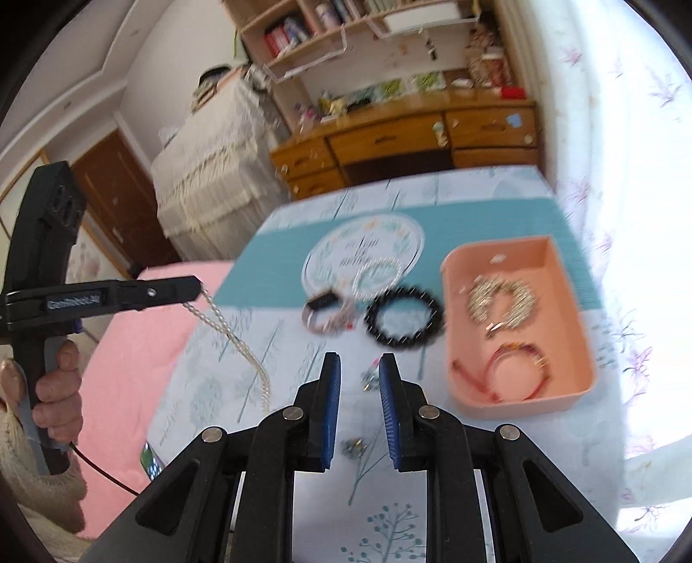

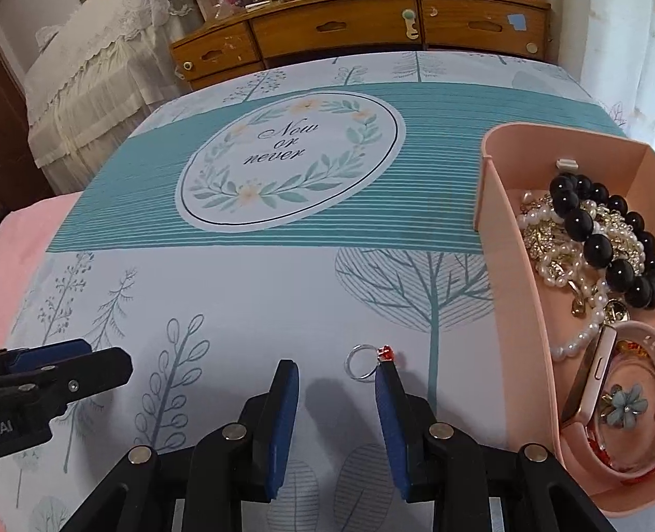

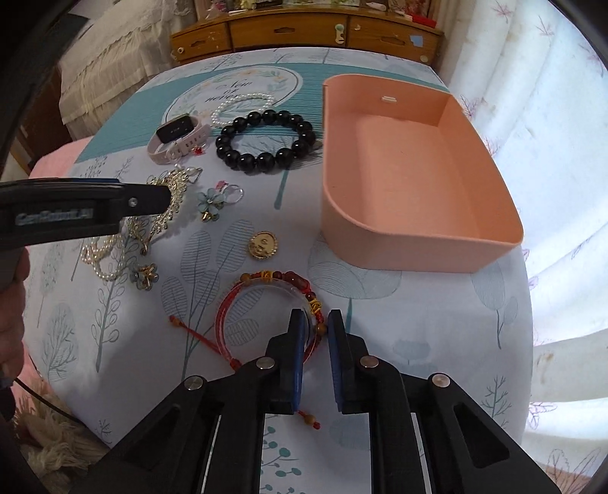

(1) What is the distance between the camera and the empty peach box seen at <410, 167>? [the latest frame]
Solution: It's roughly 178 millimetres from the lens.
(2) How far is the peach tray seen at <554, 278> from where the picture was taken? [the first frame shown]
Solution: Somewhere near 236 millimetres.
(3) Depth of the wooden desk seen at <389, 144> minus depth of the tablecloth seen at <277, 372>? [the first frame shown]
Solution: Estimated 598 millimetres.
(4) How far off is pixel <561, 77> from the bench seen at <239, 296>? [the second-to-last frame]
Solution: Looks like 447 millimetres.
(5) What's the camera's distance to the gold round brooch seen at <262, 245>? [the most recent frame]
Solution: 146 millimetres from the camera.
